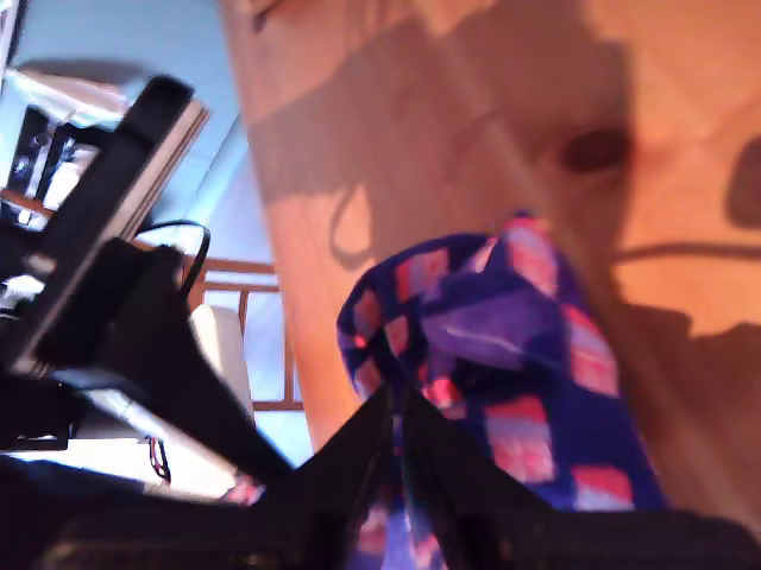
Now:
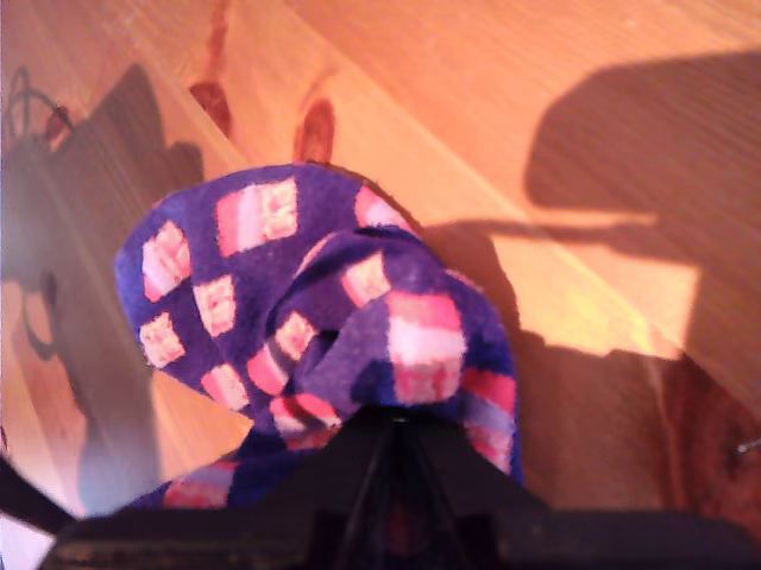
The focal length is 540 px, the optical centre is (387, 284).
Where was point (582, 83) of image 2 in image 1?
out of view
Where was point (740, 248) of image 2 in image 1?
out of view
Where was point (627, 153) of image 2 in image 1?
out of view
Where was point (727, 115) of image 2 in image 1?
out of view
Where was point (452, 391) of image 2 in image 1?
moved
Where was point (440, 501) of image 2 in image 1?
on the gripper
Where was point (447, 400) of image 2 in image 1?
moved
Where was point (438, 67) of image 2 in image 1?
out of view
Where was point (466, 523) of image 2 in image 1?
on the gripper
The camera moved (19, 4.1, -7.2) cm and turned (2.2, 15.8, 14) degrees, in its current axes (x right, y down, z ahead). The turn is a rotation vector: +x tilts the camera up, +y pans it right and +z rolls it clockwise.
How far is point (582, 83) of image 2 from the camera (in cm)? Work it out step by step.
In image 1: out of view, so can't triangulate
Depth by eye ≈ 10.6 cm
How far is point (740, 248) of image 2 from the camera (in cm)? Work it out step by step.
In image 1: out of view, so can't triangulate
Depth by eye ≈ 9.1 cm
